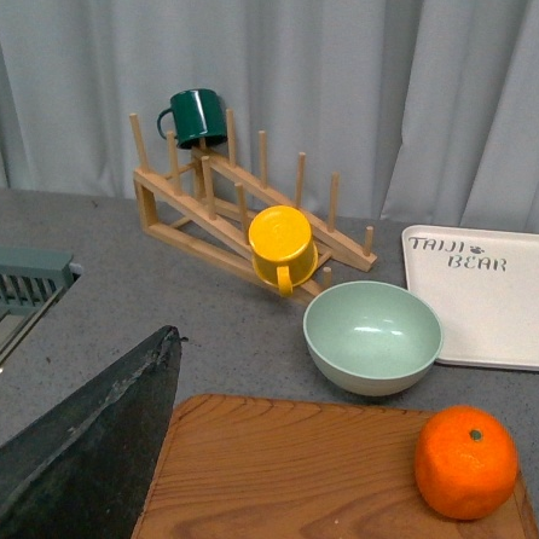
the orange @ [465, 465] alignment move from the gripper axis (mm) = 82 to the right; 222 down
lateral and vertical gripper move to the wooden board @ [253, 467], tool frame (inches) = 2.9 to the left; 10.7 down
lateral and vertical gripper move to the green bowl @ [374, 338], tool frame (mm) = 36 to the right; 268 down
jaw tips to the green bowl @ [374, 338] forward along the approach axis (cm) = 32.5
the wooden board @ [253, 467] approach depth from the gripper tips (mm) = 170
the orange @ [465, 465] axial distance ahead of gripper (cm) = 13.4
